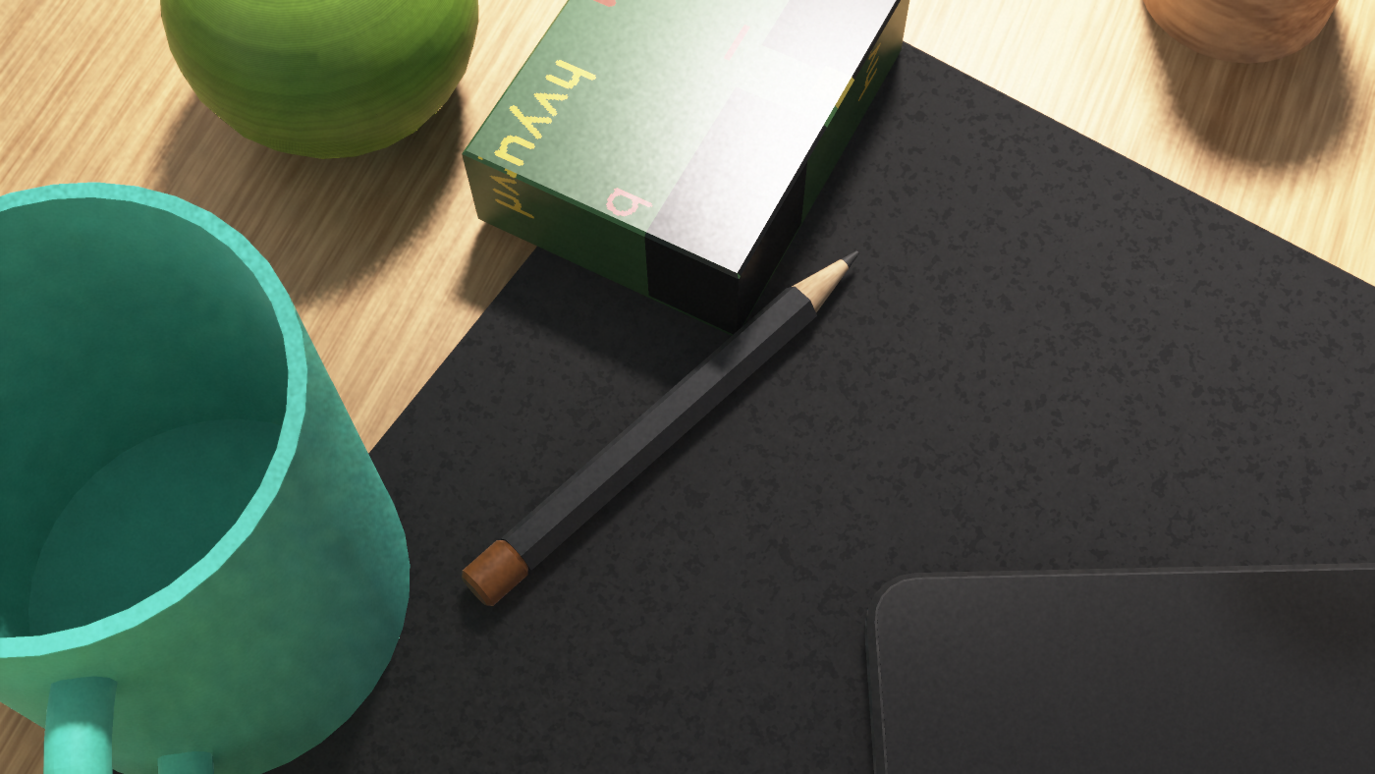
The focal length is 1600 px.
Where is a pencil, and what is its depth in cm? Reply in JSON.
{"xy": [648, 436], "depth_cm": 34.3}
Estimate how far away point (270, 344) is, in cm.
30.3
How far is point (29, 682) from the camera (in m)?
0.248
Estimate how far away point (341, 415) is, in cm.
28.3
